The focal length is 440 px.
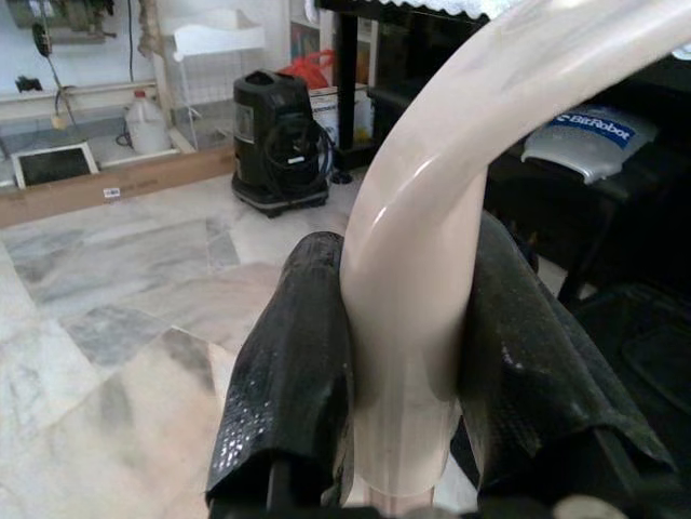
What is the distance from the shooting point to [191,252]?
124.9 cm

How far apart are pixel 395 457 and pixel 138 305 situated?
1.119m

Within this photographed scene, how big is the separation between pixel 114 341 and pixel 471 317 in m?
1.079

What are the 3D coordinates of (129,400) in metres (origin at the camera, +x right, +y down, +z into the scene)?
(-0.431, 0.297, 0.867)

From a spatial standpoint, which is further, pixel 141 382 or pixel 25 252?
pixel 25 252

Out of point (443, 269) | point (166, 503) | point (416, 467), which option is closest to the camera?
point (443, 269)

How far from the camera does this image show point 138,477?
2.471 ft

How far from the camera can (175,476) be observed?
0.756 metres

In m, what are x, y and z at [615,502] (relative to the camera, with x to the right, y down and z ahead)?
(0.041, 0.038, 0.066)

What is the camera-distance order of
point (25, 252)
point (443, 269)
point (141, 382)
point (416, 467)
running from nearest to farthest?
point (443, 269) < point (416, 467) < point (141, 382) < point (25, 252)

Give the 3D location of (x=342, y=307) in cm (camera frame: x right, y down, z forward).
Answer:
(0.0, 0.9, 6.7)

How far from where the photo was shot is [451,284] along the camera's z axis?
6.3cm

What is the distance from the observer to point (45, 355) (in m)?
0.946

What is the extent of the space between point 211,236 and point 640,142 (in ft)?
3.560

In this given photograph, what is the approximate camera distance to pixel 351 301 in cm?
6.5

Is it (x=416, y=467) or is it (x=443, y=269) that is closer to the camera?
(x=443, y=269)

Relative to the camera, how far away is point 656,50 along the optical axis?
0.216 ft

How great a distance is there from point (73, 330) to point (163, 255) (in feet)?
1.002

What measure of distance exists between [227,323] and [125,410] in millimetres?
273

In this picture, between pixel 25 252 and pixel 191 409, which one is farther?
pixel 25 252

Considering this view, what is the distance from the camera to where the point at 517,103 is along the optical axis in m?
0.068

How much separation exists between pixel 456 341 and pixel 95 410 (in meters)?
0.975

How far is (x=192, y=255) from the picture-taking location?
1.235m
